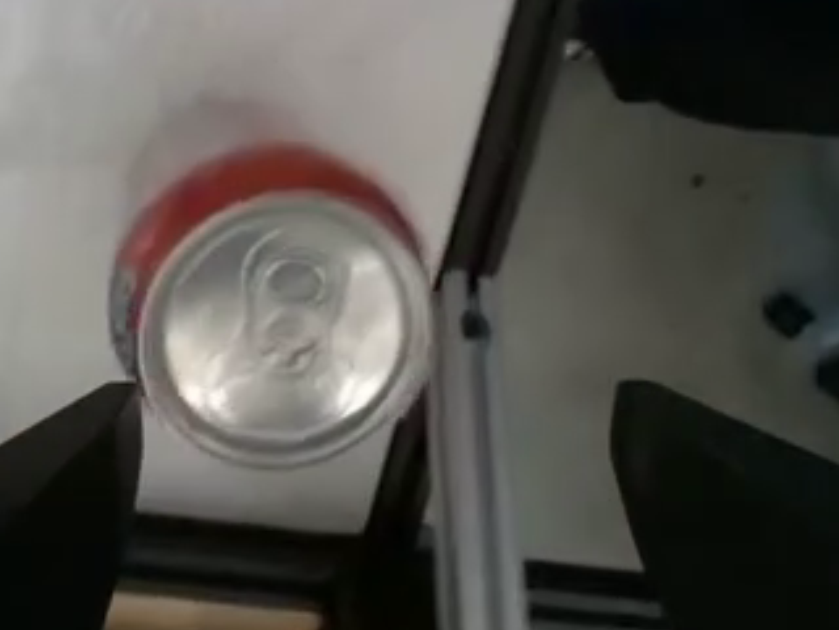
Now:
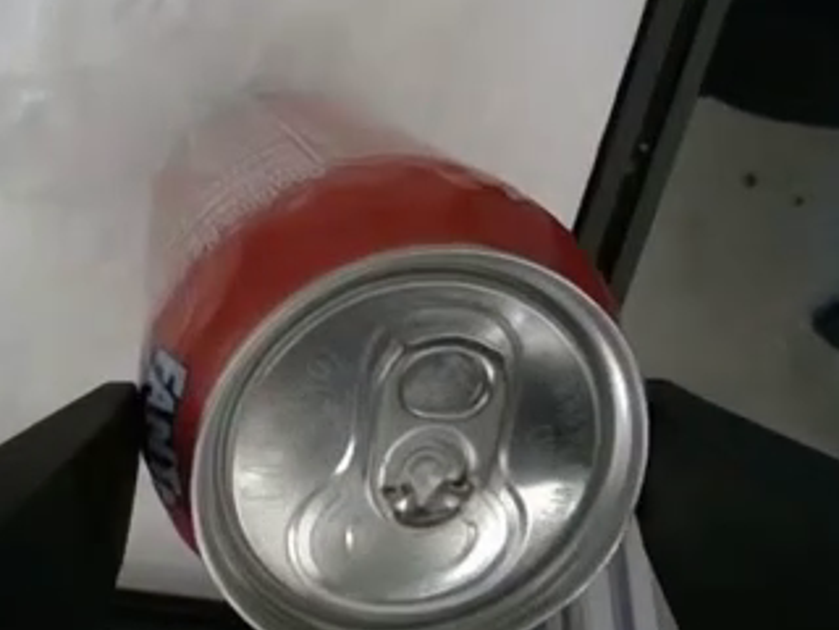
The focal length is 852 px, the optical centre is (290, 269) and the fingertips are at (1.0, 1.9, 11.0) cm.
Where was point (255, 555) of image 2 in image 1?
[188, 405]
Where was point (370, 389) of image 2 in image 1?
[250, 286]
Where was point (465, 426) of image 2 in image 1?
[311, 308]
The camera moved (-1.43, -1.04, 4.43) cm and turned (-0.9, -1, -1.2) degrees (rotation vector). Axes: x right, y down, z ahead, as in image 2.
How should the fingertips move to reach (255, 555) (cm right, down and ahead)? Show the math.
In image 1: (188, 405)
Lens distortion: small
Corrected for the turn = (188, 405) rotated by (0.9, 1, 1.2) degrees = (201, 389)
Disparity in y = 389 - 555 = -166 px
Pixels from centre = 389 - 269 = 120 px
Depth = (focal length * move down - pixels from centre * move ahead) / disparity = (852 * (-1.04) - 120 * 4.43) / (-166) = (-886.08 - 531.6) / (-166) = -1417.68 / (-166) = 8.5 cm
Right of the camera = (x - centre x) * depth / focal length = (255 - 290) * 8.5 / 852 = -0.3 cm
Down from the camera = (y - centre y) * depth / focal length = (555 - 269) * 8.5 / 852 = 2.9 cm
From the fingertips = (right, down, depth) - fingertips = (-0.3, 2.9, 8.5) - (1.0, 1.9, 11.0) = (-1.3, 1.0, -2.5) cm
Between the fingers? maybe
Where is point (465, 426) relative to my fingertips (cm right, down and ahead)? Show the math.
In image 1: (311, 308)
Lens distortion: small
Corrected for the turn = (311, 308) rotated by (0.9, 1, 1.2) degrees = (325, 295)
Disparity in x = 325 - 465 = -140 px
Pixels from centre = 325 - 290 = 35 px
Depth = (focal length * move right - pixels from centre * move ahead) / disparity = (852 * (-1.43) - 35 * 4.43) / (-140) = (-1218.36 - 155.05) / (-140) = -1373.41 / (-140) = 9.8 cm
Right of the camera = (x - centre x) * depth / focal length = (465 - 290) * 9.8 / 852 = 2.0 cm
Down from the camera = (y - centre y) * depth / focal length = (426 - 269) * 9.8 / 852 = 1.8 cm
From the fingertips = (right, down, depth) - fingertips = (2.0, 1.8, 9.8) - (1.0, 1.9, 11.0) = (1.0, -0.1, -1.2) cm
Between the fingers? yes
